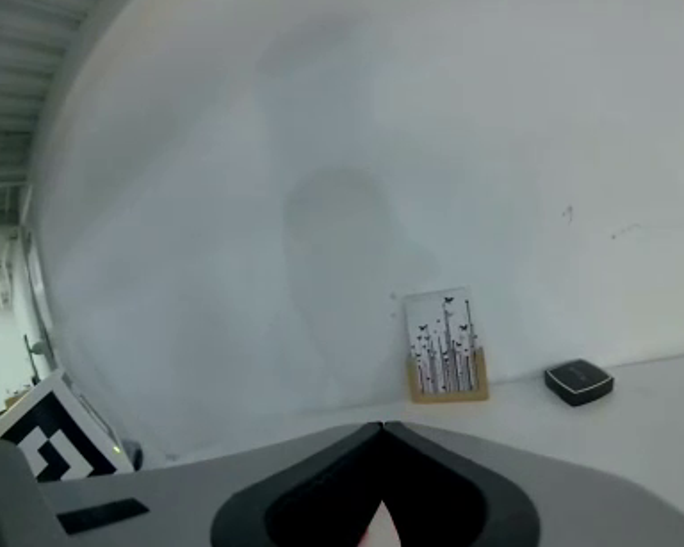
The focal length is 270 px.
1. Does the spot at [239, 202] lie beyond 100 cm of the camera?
no
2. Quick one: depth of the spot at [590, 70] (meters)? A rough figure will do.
0.20 m
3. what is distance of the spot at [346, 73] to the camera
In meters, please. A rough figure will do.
0.33 m
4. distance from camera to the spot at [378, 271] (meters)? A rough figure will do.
0.36 m
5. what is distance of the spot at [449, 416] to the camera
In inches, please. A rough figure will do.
12 in
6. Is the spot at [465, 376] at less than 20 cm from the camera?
no
